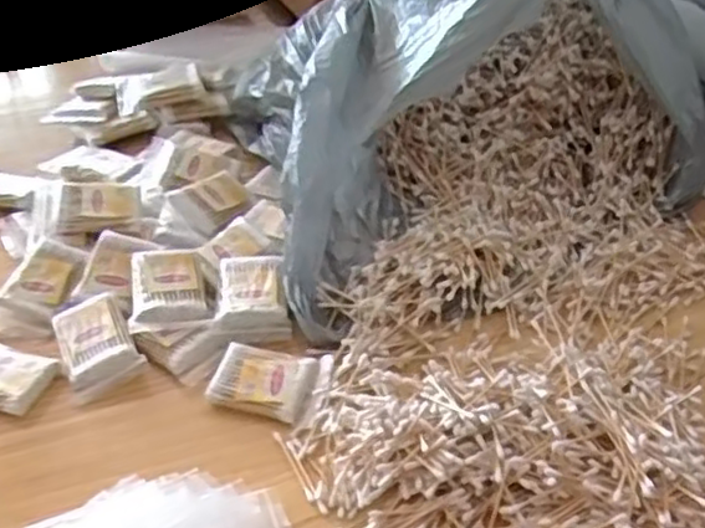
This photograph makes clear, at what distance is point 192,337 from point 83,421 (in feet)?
0.335

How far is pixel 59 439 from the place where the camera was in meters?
0.631

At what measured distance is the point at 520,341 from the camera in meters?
0.655

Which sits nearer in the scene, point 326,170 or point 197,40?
point 326,170

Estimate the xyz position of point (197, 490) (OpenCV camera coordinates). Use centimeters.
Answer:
(-10.6, 15.6, 56.4)

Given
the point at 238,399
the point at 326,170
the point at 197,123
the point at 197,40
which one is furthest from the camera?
the point at 197,40

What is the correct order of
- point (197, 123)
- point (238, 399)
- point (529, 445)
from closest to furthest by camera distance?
1. point (529, 445)
2. point (238, 399)
3. point (197, 123)

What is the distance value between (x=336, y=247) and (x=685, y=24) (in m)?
0.397

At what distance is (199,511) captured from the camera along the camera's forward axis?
53.6 centimetres

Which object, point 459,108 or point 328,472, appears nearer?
point 328,472

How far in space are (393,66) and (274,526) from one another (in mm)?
453

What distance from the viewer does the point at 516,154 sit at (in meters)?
0.813

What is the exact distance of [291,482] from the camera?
57.4 cm

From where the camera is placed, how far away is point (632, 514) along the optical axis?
50.8 centimetres

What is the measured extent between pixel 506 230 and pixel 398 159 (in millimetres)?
148

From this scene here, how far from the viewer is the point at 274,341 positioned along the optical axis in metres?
0.689

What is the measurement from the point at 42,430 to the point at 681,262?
540mm

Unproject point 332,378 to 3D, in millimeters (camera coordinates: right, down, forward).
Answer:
(-15, 89, 630)

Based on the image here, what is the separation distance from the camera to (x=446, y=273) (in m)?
0.687

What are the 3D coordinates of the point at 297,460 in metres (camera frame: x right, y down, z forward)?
(-0.040, 0.143, 0.592)

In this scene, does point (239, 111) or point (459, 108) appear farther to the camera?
point (239, 111)

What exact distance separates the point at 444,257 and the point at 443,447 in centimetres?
20.6

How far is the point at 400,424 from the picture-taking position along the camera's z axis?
0.545 meters
